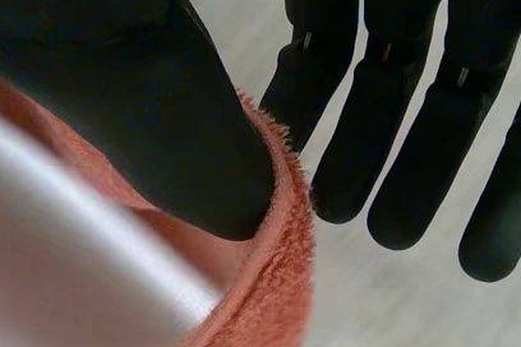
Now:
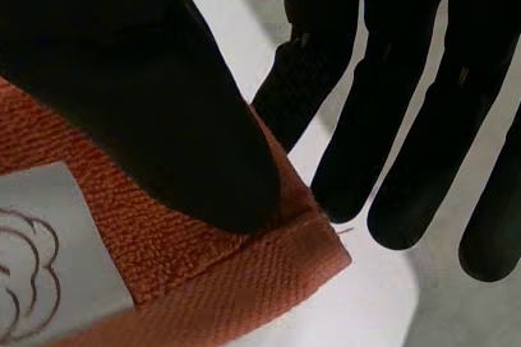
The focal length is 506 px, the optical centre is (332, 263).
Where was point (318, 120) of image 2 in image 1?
out of view
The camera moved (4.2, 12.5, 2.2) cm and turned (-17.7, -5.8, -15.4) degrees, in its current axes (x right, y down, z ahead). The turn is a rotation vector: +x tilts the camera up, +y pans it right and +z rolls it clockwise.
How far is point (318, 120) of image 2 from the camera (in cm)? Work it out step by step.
Match in image 1: out of view, so can't triangulate
Depth: about 57.3 cm
